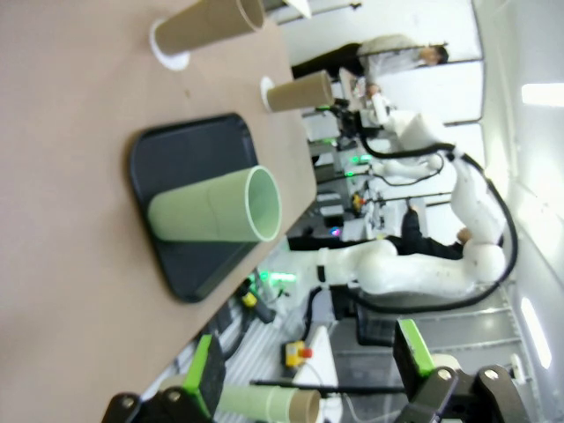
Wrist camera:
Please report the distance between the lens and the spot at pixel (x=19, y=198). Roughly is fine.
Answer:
I'd say 9 inches.
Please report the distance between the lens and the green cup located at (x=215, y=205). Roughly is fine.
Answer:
I'd say 14 inches.
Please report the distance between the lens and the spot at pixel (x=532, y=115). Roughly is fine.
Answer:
I'd say 107 inches.
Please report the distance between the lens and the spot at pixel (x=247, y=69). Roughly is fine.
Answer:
I'd say 27 inches.
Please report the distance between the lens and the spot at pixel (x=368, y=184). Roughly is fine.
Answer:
I'd say 101 inches.
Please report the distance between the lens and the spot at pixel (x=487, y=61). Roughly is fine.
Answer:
I'd say 119 inches.
